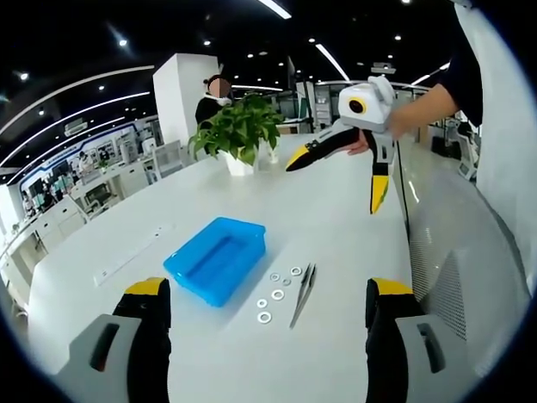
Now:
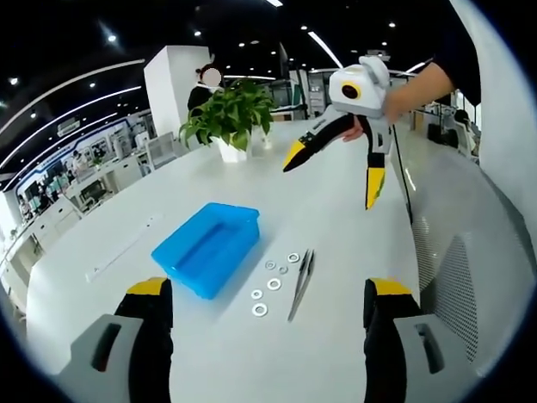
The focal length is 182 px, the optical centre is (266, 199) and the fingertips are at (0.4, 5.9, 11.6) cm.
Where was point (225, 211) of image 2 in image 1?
[233, 226]
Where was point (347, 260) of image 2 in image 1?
[346, 273]
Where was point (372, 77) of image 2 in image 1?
[377, 95]
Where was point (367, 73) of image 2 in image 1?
[374, 91]
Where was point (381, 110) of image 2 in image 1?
[385, 125]
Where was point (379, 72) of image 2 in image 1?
[384, 91]
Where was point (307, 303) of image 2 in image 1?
[308, 312]
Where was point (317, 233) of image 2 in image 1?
[319, 247]
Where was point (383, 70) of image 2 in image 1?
[388, 88]
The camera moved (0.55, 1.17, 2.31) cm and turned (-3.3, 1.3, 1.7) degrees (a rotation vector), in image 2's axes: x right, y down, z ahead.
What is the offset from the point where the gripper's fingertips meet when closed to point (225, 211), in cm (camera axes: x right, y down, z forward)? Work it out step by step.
In image 1: (233, 226)
Lens distortion: small
With the camera's turn undone = (233, 226) rotated by (3.3, -1.3, -1.7) degrees = (230, 216)
Disparity in x = 230 - 225 = 5 px, too small to triangulate
Depth by eye ~ 34.3 cm
Right of the camera ~ -8.0 cm
Down from the camera ~ 2.2 cm
Offset = (right, down, depth) - fingertips = (-8.0, 2.2, 34.3) - (0.4, 5.9, 11.6) = (-8.4, -3.7, 22.7) cm
Between the fingers? no
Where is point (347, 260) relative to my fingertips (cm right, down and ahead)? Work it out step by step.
In image 1: (346, 273)
Lens distortion: too large to triangulate
Depth by eye ~ 24.3 cm
Right of the camera ~ 12.1 cm
Down from the camera ~ 9.1 cm
Offset = (right, down, depth) - fingertips = (12.1, 9.1, 24.3) - (0.4, 5.9, 11.6) = (11.7, 3.2, 12.7) cm
Between the fingers? no
